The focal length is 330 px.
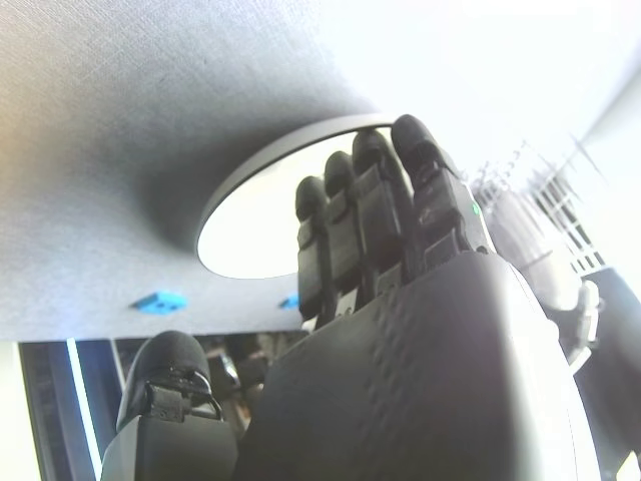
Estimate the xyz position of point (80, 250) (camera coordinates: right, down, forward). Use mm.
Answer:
(-162, -4, 202)

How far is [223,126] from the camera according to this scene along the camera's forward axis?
16.5 cm

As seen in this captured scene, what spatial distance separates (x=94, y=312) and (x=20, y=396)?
30.1 centimetres

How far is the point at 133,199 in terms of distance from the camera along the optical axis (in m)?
0.183

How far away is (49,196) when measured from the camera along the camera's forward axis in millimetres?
156

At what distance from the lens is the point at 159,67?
12.5 cm

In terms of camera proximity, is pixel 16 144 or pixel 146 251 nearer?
pixel 16 144

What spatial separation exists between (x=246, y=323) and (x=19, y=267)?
15.17 inches

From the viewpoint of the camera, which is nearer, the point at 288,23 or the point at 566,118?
the point at 288,23

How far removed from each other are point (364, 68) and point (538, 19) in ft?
0.387

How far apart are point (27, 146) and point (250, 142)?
95 mm

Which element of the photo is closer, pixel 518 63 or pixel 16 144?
pixel 16 144

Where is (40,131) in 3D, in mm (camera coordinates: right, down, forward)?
(-118, -48, 126)

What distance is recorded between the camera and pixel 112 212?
18.5cm

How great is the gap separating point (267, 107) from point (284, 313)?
1.571ft

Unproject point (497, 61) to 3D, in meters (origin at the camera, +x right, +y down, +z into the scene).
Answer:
(0.101, -0.127, 0.215)

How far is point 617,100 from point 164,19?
0.460m

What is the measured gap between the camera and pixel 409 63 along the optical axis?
18.1 cm

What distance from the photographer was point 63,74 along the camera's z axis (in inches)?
4.40

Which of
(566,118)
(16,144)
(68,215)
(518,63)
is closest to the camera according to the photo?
(16,144)

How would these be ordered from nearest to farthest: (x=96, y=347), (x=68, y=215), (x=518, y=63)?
1. (x=68, y=215)
2. (x=518, y=63)
3. (x=96, y=347)

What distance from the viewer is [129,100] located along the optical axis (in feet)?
0.431

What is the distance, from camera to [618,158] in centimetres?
41.9
